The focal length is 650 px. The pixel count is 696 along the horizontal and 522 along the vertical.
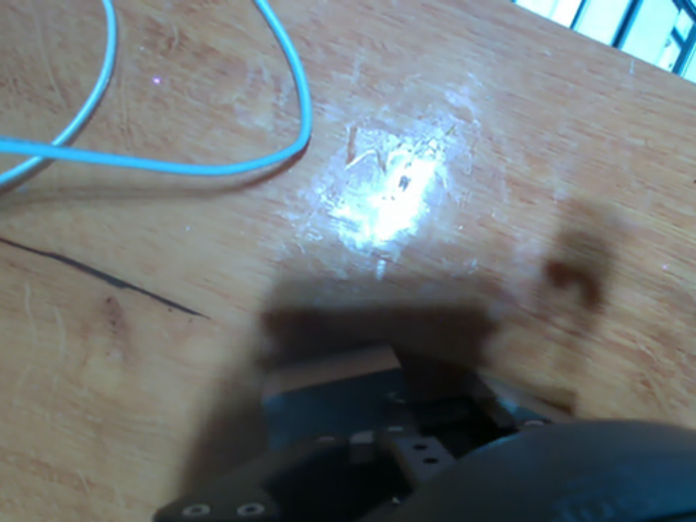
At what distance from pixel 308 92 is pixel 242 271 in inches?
3.08

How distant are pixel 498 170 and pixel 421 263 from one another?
0.160 feet

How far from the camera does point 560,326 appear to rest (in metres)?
0.272

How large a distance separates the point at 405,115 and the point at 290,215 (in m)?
0.062

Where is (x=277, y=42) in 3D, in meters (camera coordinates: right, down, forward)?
(-0.029, -0.089, 0.267)

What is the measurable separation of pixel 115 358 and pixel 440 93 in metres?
0.173

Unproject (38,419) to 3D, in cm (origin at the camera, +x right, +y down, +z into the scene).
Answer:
(-12.9, 6.6, 27.1)

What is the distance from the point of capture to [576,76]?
0.268 meters

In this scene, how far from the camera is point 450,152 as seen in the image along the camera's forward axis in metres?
0.269

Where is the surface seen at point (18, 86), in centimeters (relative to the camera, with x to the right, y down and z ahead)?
(-13.6, -7.2, 26.7)

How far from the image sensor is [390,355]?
9.42 inches

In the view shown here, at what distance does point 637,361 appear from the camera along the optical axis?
272 millimetres

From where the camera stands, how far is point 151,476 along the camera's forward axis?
272 mm

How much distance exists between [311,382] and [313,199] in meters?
0.081

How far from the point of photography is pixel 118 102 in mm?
268

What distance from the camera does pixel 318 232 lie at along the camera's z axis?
0.886 ft

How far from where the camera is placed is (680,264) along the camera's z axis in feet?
0.890

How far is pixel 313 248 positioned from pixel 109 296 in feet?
0.286
